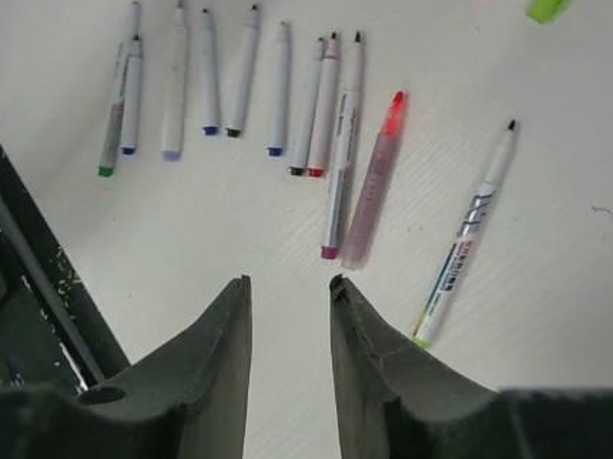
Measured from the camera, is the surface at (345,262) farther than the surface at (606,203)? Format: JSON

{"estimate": true}

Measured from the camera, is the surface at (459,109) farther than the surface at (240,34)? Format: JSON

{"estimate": false}

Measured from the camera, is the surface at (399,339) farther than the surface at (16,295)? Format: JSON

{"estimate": false}

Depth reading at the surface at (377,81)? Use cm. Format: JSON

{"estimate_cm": 32.4}

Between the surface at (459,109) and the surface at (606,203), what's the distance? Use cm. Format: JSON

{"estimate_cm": 8.8}

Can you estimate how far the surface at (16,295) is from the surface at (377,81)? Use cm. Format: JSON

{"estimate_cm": 34.5}

